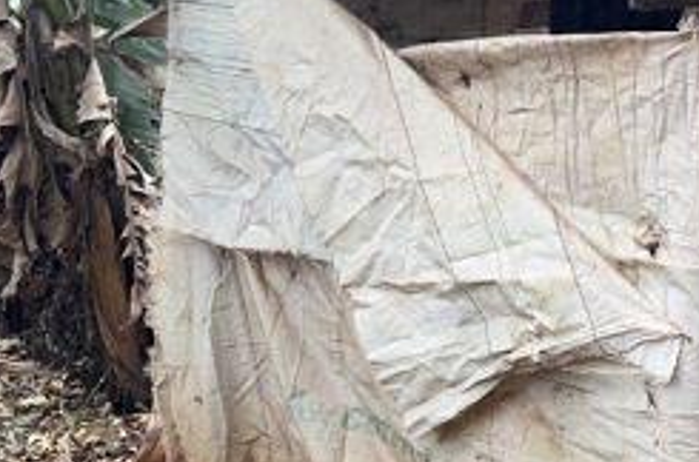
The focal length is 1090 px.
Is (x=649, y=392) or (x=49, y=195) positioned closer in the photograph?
(x=649, y=392)

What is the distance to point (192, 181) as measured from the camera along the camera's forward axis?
11.0 feet

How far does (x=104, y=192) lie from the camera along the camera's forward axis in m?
5.14

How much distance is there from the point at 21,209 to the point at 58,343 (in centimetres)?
111

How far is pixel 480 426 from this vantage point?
280 cm

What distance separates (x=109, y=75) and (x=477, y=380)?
344 centimetres

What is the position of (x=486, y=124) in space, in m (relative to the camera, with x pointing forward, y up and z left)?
(2.77, 0.27, -0.35)

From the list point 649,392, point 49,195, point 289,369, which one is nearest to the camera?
point 649,392

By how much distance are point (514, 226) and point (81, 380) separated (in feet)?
12.6

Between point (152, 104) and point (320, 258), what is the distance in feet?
9.42

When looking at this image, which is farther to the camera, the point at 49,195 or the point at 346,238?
the point at 49,195

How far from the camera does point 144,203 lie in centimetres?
511

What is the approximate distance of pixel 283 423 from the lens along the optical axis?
3.36m

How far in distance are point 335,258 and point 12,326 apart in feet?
13.5

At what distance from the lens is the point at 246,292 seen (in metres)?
3.35

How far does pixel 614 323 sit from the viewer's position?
8.26 feet

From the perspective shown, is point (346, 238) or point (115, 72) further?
point (115, 72)

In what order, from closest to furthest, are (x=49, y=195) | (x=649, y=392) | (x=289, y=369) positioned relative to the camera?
1. (x=649, y=392)
2. (x=289, y=369)
3. (x=49, y=195)

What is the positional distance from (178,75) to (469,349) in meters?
1.29

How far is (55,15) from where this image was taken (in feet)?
16.4

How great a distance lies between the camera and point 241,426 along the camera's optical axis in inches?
135

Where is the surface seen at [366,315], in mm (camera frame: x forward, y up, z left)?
(2844, -218, -48)

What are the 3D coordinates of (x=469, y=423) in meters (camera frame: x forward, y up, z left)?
(2.81, -0.50, -0.31)
